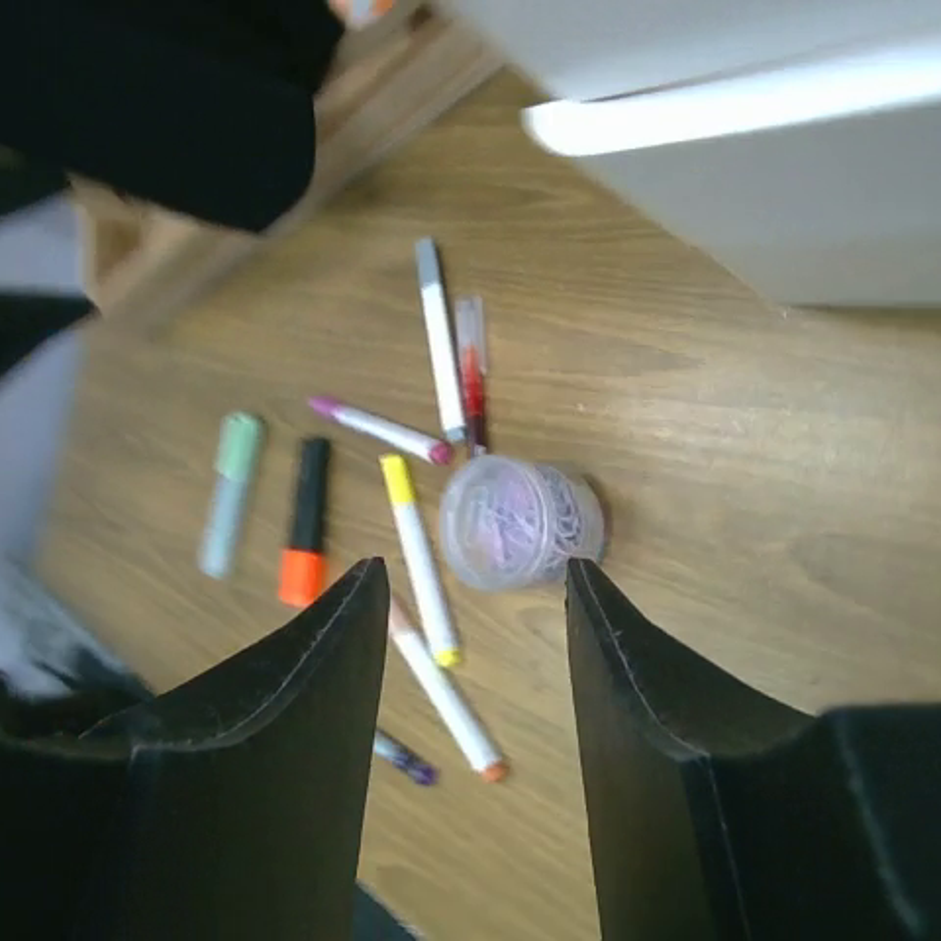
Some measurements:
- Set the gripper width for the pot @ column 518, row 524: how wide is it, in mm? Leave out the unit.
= 73
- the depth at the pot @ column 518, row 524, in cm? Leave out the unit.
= 32.9
